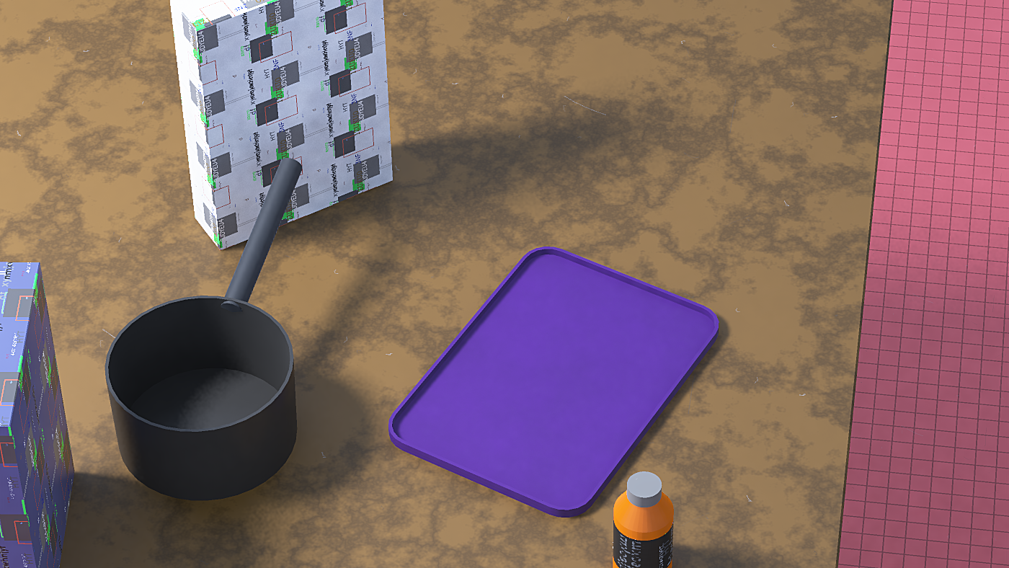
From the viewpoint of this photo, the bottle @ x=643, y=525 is 2.73 m away.
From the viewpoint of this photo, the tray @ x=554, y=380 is 2.96 m away.
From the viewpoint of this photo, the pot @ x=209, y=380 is 2.97 m away.
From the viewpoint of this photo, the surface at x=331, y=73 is 3.02 m away.
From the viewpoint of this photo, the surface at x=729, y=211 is 3.12 m away.
